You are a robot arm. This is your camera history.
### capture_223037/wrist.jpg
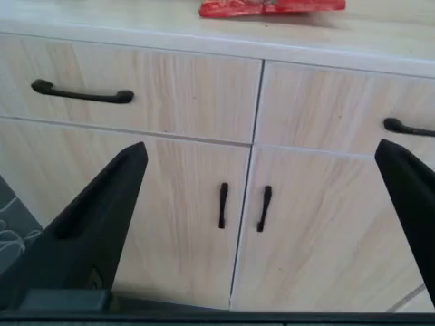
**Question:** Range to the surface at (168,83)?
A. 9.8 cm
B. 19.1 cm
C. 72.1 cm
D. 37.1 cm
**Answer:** D.

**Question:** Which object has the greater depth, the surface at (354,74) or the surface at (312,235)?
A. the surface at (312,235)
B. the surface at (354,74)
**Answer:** A.

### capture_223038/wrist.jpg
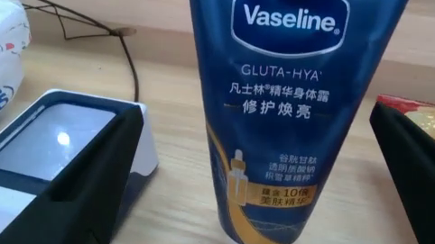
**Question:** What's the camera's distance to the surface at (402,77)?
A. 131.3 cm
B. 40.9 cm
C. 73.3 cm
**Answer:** B.

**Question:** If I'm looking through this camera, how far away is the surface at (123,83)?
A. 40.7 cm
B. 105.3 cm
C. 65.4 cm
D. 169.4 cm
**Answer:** A.

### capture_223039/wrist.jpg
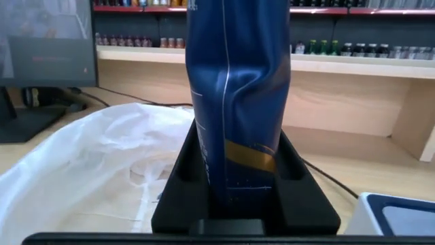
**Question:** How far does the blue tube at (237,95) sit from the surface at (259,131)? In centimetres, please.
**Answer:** 1.3 cm

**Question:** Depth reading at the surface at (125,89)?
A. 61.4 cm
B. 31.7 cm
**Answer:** A.

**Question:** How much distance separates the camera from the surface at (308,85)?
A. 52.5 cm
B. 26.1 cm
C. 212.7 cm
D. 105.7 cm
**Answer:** A.

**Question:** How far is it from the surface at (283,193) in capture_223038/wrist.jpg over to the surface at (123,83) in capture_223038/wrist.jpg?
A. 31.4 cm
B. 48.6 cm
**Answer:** A.

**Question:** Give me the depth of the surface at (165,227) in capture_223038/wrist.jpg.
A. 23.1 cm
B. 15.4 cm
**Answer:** A.

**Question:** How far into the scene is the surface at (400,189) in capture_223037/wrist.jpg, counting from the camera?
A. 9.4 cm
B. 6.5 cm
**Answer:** A.

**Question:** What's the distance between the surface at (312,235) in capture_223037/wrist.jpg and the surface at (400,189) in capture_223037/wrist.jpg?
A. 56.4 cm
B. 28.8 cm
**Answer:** A.

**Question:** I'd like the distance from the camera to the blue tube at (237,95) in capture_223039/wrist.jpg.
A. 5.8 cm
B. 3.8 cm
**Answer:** A.

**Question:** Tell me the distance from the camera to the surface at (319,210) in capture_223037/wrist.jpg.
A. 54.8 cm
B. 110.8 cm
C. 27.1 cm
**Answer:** A.

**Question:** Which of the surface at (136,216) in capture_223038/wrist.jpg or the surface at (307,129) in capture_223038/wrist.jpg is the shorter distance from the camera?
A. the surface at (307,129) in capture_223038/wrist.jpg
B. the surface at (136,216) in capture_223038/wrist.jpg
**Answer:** A.

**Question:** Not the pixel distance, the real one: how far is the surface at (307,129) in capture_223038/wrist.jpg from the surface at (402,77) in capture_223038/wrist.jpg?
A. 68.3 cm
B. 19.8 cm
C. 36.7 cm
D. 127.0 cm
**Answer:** C.

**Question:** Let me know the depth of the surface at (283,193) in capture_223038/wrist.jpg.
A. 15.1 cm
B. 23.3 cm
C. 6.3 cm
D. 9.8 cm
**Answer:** A.

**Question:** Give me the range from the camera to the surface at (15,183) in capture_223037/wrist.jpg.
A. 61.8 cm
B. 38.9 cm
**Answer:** A.

